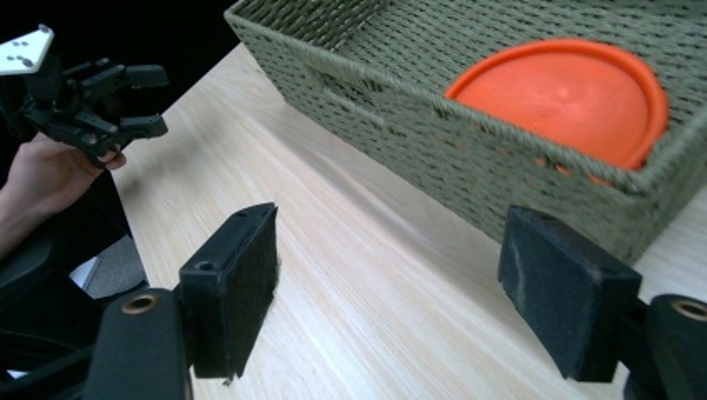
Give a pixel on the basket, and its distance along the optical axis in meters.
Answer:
(432,142), 0.208 meters

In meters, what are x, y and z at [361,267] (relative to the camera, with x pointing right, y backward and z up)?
(0.006, -0.283, -0.053)

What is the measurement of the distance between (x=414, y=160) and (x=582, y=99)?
0.127 meters

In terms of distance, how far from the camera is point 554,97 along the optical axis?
26.4cm

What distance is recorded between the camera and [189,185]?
1.478 feet

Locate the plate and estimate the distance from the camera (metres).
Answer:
(567, 95), 0.260 metres

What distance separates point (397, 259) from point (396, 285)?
0.021m

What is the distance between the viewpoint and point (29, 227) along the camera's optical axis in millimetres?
440

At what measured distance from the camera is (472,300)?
235mm

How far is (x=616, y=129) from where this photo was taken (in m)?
0.232

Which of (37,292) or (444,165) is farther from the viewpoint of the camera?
(37,292)

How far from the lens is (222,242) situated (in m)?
0.078

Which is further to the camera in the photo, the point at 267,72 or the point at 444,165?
the point at 267,72

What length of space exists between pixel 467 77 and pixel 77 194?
48.5cm

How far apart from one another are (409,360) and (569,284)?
0.182 meters

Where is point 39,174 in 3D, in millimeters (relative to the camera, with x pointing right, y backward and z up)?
(-359, -411, 29)

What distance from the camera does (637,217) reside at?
0.424 ft

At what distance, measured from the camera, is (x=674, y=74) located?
253mm

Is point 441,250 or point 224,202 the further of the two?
point 224,202
